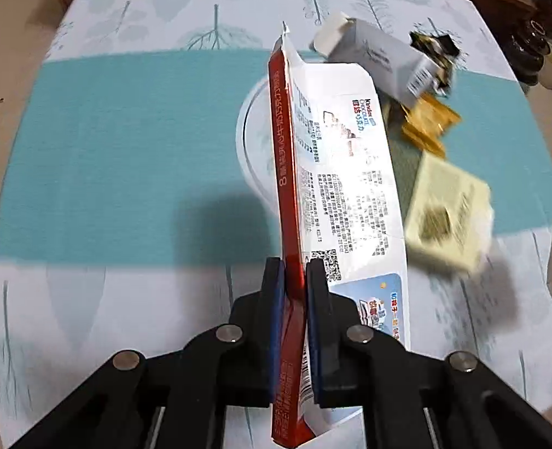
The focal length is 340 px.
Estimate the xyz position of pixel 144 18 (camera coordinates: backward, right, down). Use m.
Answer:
(-0.340, -0.171, -0.248)

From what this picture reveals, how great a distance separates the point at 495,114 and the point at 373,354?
0.424m

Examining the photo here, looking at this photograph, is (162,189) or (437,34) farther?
(437,34)

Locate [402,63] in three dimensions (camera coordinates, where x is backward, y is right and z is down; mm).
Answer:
(-297, 128, -161)

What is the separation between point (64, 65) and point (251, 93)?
0.759 ft

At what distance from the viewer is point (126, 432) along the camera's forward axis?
5.5 cm

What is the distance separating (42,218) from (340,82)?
0.272m

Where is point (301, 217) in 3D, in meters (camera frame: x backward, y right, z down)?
(-0.133, 0.010, -0.003)

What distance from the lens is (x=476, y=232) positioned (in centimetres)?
26.6

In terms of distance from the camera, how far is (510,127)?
356 mm

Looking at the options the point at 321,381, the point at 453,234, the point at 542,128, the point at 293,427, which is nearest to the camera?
the point at 321,381

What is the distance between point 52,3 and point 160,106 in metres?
1.708

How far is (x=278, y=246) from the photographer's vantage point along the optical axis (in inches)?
10.74

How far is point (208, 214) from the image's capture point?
27.4 cm

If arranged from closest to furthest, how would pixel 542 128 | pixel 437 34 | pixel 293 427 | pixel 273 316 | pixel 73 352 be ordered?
pixel 273 316 < pixel 293 427 < pixel 73 352 < pixel 437 34 < pixel 542 128

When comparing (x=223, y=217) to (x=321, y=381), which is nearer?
(x=321, y=381)

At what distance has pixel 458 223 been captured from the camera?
0.268 metres

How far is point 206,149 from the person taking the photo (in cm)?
29.2

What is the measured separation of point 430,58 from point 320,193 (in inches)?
10.61

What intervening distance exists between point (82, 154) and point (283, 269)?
0.835 ft

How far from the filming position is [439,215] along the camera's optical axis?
26.8cm

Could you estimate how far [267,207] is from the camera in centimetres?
28.2

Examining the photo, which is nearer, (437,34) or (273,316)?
(273,316)
